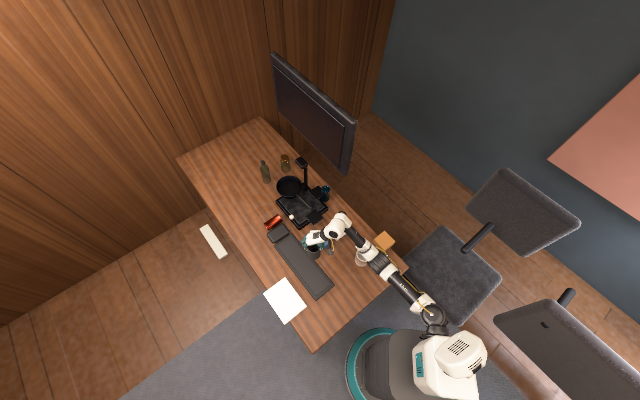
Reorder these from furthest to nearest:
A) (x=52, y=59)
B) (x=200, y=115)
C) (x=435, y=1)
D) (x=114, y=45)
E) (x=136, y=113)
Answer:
(x=435, y=1) → (x=200, y=115) → (x=136, y=113) → (x=114, y=45) → (x=52, y=59)

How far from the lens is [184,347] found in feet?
7.325

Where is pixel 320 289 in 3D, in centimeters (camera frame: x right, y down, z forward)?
(0.3, 52.8, 171.6)

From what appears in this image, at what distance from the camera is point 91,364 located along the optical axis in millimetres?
2159

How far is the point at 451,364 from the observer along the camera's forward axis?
35.08 inches

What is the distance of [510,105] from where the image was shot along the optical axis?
228.2 cm

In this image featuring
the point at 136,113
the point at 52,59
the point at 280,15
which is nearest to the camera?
the point at 52,59

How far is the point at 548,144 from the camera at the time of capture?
221.5 centimetres

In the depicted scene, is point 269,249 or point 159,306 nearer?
point 269,249

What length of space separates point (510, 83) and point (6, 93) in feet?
9.968

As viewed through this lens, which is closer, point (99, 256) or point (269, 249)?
point (269, 249)

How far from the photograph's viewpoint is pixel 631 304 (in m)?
2.368

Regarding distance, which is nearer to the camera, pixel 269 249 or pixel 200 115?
pixel 269 249

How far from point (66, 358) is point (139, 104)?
1979mm

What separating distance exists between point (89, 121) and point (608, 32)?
2.989m

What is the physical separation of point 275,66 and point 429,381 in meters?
1.511

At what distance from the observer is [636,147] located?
173.7 cm

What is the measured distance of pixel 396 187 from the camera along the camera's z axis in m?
3.053

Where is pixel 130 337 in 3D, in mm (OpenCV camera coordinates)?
(-1471, 1067, 2259)

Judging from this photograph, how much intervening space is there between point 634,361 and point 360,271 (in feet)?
7.828

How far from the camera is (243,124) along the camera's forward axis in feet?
7.955

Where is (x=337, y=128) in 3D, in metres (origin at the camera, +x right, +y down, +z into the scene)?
(0.077, -0.315, 1.283)

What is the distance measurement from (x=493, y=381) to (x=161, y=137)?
2978 mm
